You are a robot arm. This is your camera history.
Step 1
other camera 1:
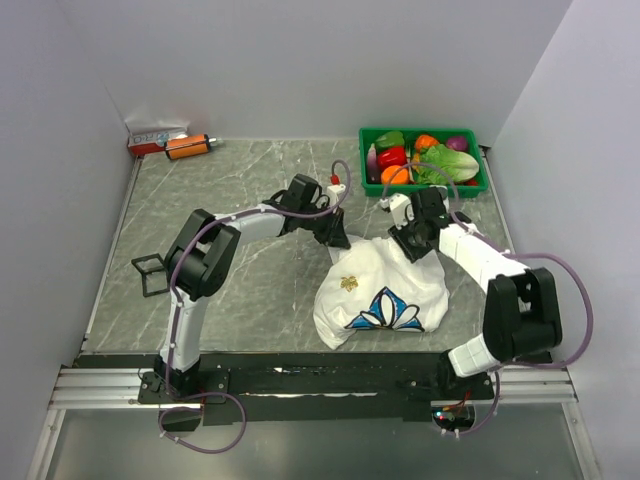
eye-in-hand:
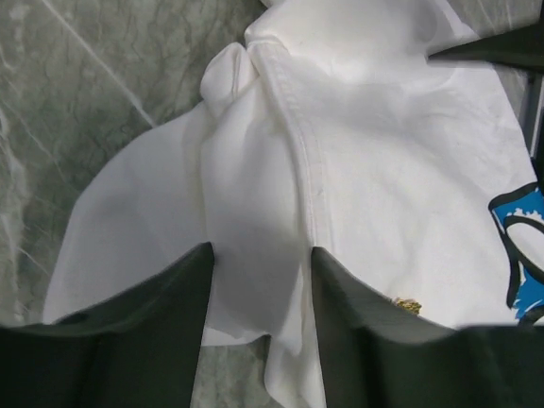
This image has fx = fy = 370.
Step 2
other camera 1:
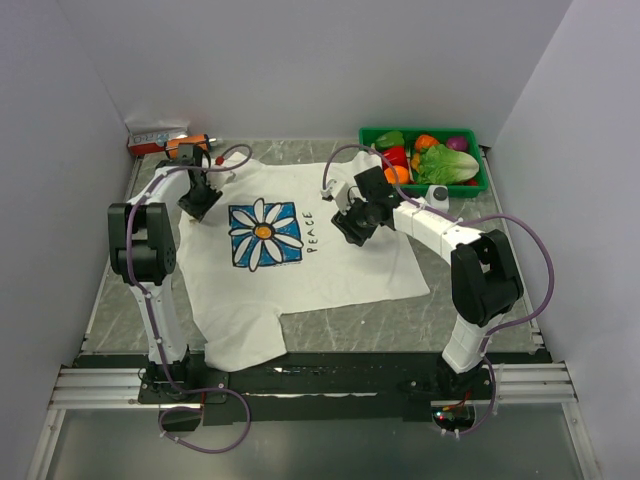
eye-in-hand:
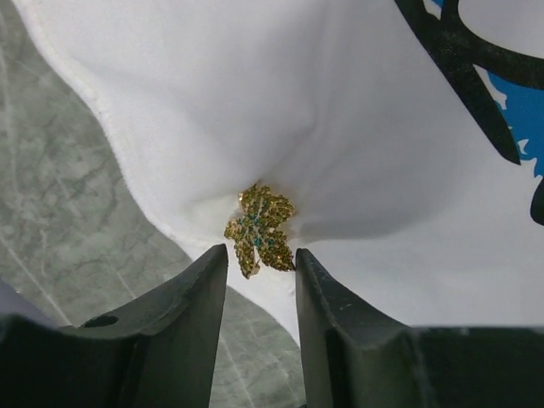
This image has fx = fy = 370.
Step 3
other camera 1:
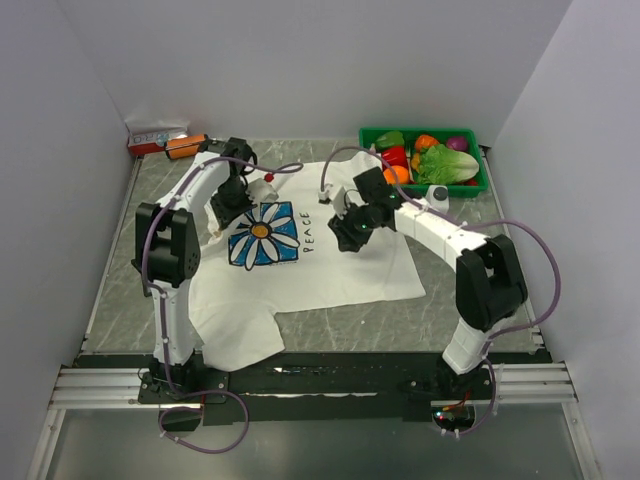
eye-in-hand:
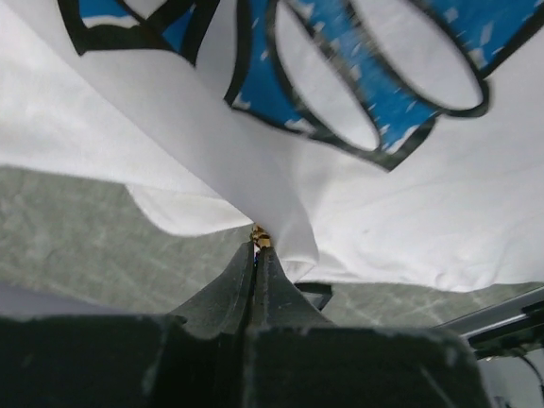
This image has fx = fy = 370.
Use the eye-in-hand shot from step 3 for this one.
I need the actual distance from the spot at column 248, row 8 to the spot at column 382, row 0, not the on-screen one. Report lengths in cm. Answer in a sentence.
Taking depth into account, the spot at column 248, row 8 and the spot at column 382, row 0 are 5.3 centimetres apart.

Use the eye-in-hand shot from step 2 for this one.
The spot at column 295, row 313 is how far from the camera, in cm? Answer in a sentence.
The camera depth at the spot at column 295, row 313 is 20.4 centimetres.

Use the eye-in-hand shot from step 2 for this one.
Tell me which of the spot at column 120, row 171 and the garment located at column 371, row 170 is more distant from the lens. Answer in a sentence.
Comparing the spot at column 120, row 171 with the garment located at column 371, row 170, the object at greater depth is the spot at column 120, row 171.

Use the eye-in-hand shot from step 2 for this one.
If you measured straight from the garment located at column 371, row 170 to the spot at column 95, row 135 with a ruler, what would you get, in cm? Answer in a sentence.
The distance of the garment located at column 371, row 170 from the spot at column 95, row 135 is about 12.4 centimetres.

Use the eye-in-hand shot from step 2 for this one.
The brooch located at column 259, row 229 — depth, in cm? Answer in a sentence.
The distance from the camera to the brooch located at column 259, row 229 comes out to 15.6 centimetres.

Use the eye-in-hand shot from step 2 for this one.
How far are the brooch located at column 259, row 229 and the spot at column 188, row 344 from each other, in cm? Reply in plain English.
Straight-line distance, the brooch located at column 259, row 229 to the spot at column 188, row 344: 7.4 centimetres.

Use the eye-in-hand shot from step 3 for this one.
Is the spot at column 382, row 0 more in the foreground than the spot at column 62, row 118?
Yes

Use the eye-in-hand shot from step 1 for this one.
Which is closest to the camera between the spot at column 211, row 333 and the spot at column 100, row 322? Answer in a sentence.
The nearer to the camera, of the spot at column 211, row 333 and the spot at column 100, row 322, is the spot at column 100, row 322.

